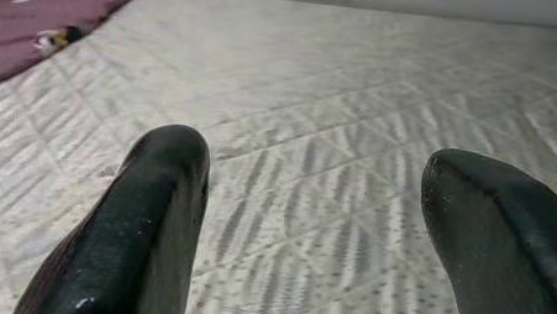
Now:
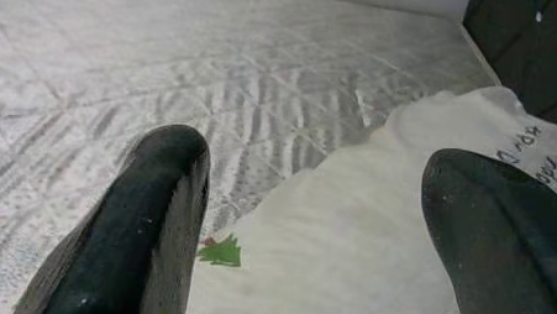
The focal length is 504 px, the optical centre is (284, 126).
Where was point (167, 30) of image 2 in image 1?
[322, 63]
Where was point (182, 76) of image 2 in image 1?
[356, 108]
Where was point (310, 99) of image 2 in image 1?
[488, 125]
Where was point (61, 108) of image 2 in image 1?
[263, 146]
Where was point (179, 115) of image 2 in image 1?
[372, 148]
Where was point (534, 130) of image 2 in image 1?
out of view
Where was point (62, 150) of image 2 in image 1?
[281, 187]
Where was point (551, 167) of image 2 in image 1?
out of view
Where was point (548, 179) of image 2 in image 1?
out of view
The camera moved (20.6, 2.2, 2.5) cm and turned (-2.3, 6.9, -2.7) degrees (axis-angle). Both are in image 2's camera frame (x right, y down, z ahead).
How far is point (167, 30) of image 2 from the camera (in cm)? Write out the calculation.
In image 1: (322, 63)
Lens distortion: small
Corrected for the turn = (322, 63) rotated by (2.3, -6.9, 2.7) degrees = (265, 43)
Disparity in x = 265 - 167 = 98 px
Pixels from centre = 265 - 284 = -19 px
Depth = (focal length * move right - pixels from centre * move ahead) / disparity = (504 * 20.6 - (-19) * 2.5) / 98 = (10382.4 - (-47.5)) / 98 = 10429.9 / 98 = 106.4 cm
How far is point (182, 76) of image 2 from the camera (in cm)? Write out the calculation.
In image 1: (356, 108)
Lens distortion: small
Corrected for the turn = (356, 108) rotated by (2.3, -6.9, 2.7) degrees = (296, 90)
Disparity in x = 296 - 182 = 114 px
Pixels from centre = 296 - 284 = 12 px
Depth = (focal length * move right - pixels from centre * move ahead) / disparity = (504 * 20.6 - 12 * 2.5) / 114 = (10382.4 - 30) / 114 = 10352.4 / 114 = 90.8 cm
